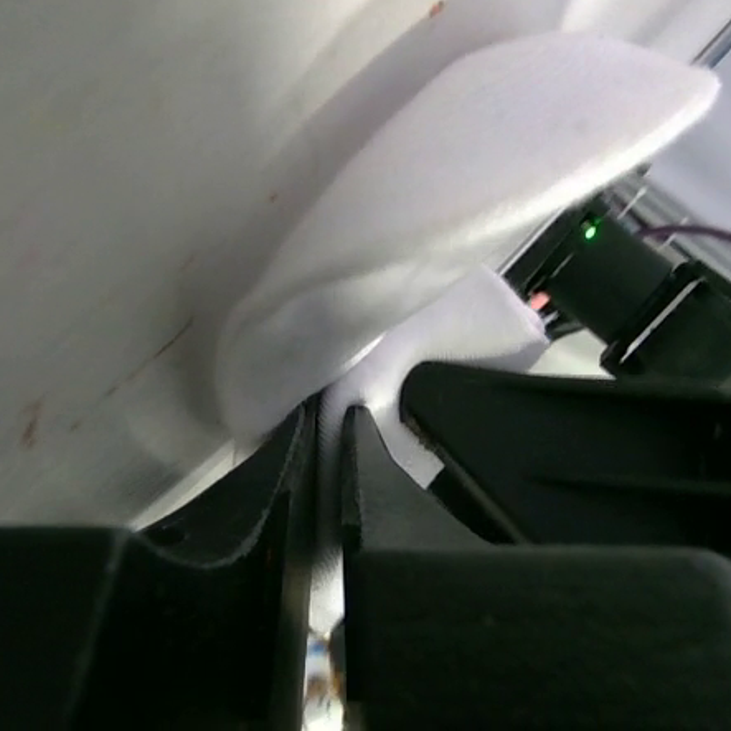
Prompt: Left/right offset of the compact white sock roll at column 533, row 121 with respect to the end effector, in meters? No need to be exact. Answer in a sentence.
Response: In the left-right direction, the compact white sock roll at column 533, row 121 is displaced from the claw by 0.03 meters to the right.

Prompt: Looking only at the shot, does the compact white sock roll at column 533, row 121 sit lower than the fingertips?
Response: No.

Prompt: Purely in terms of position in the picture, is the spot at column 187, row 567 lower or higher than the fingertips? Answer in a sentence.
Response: The spot at column 187, row 567 is lower in the picture.

